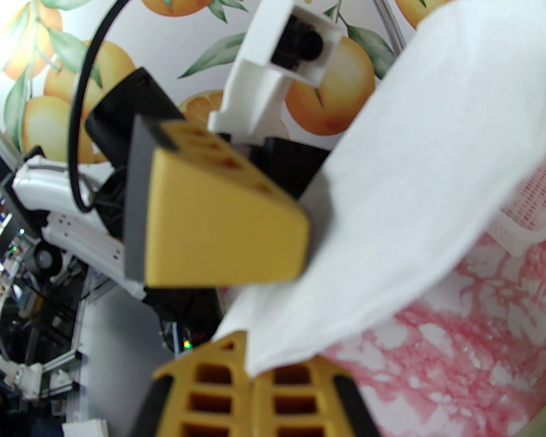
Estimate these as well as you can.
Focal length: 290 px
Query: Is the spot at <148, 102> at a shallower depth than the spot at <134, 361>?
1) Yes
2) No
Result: 1) Yes
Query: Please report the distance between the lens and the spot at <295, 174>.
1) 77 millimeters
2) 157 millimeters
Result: 2) 157 millimeters
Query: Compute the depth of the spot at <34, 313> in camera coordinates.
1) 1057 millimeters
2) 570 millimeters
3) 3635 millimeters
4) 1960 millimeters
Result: 4) 1960 millimeters
